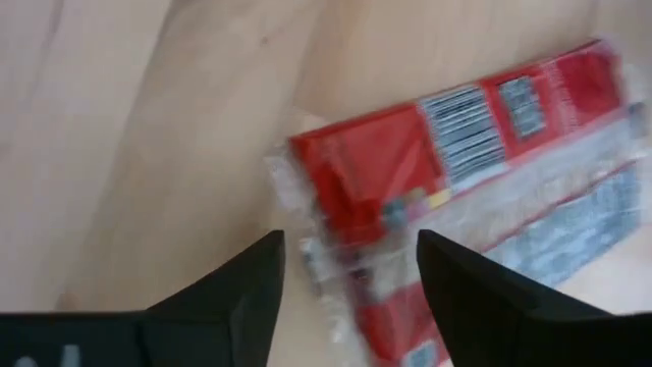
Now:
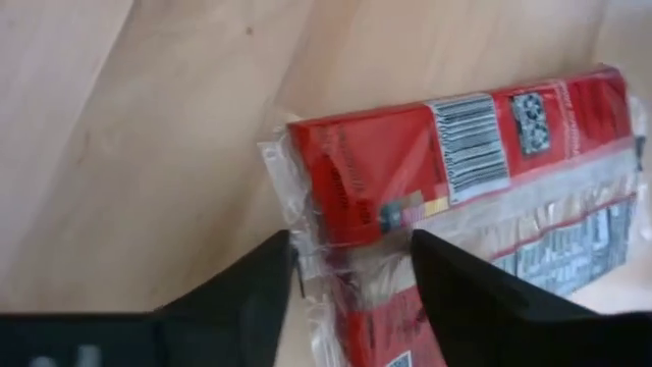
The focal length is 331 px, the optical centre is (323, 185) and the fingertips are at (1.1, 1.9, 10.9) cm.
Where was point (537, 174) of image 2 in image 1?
[535, 154]
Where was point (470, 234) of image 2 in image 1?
[476, 221]
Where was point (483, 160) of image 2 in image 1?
[479, 149]
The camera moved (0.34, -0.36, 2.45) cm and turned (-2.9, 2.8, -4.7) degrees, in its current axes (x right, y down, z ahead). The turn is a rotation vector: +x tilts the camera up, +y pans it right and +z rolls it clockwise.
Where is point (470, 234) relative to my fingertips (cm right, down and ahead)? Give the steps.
Match in image 1: (476, 221)
Lens distortion: small
With the camera's turn undone = (476, 221) rotated by (2.9, -2.8, 4.7) degrees = (453, 215)
Shift in y = 215 - 234 = -19 px
Pixels from centre = 215 - 185 = 30 px
Depth = (focal length * move down - pixels from centre * move ahead) / shift = (331 * (-0.36) - 30 * 2.45) / (-19) = (-119.16 - 73.5) / (-19) = -192.66 / (-19) = 10.1 cm
Right of the camera = (x - centre x) * depth / focal length = (470 - 323) * 10.1 / 331 = 4.5 cm
Down from the camera = (y - centre y) * depth / focal length = (234 - 185) * 10.1 / 331 = 1.5 cm
From the fingertips = (right, down, depth) - fingertips = (4.5, 1.5, 10.1) - (1.1, 1.9, 10.9) = (3.4, -0.4, -0.8) cm
Is that point where the fingertips would close? maybe
